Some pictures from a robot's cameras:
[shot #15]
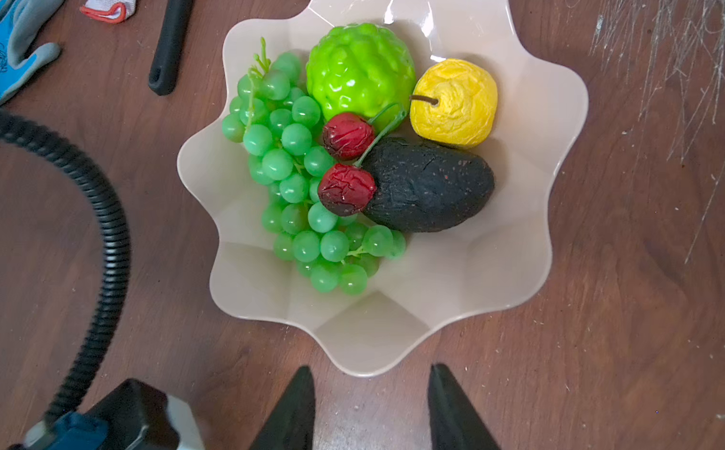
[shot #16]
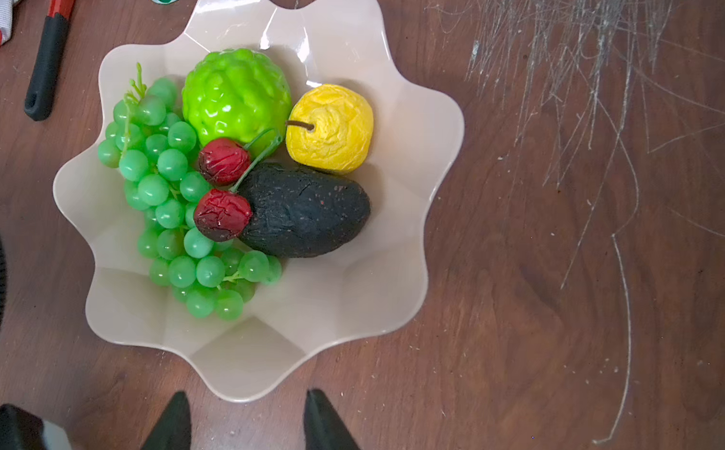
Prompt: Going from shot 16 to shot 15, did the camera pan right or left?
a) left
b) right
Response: a

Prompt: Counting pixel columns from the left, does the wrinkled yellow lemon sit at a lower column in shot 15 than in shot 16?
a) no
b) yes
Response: a

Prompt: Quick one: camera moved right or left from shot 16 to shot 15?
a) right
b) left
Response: b

